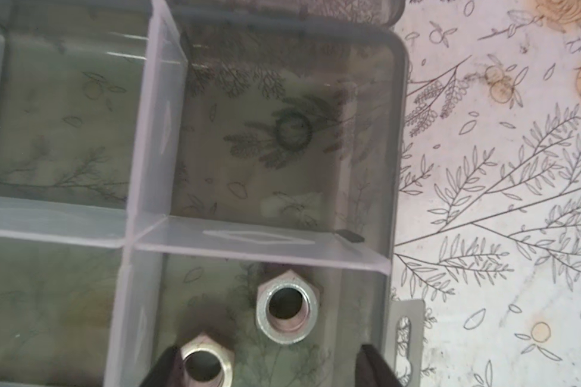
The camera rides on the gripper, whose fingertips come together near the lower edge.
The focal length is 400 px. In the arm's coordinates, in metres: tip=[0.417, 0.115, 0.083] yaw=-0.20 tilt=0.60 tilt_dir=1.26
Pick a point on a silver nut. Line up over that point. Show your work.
Silver nut: pixel (286, 295)
Spot straight below the gripper: (261, 312)
Offset right in the picture ~ 0.011 m
Offset up in the picture ~ 0.003 m
Picture right, in the arm's axes = (cos(yaw), sin(yaw)) = (cos(-0.20), sin(-0.20)) = (0.980, -0.199)
Picture up, in the arm's axes = (-sin(yaw), cos(yaw)) = (0.199, 0.980)
Move = offset right * picture right + offset up * picture up = 0.011 * (0.980, -0.199) + 0.003 * (0.199, 0.980) = (0.011, 0.001) m
Target = tip + move = (0.417, 0.115) + (0.011, 0.001) = (0.428, 0.116) m
Length of the move = sqrt(0.011**2 + 0.001**2) = 0.011 m
Lined up before moving (within 0.02 m)? 0.011 < 0.02, so yes
